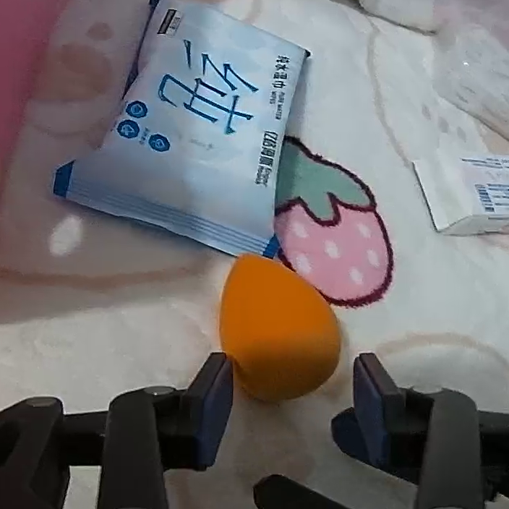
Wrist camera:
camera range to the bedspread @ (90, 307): 17.2 cm
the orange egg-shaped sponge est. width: 3.5 cm
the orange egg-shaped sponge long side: 5.0 cm
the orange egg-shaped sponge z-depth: 15.9 cm
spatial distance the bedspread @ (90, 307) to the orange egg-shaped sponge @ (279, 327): 6.5 cm
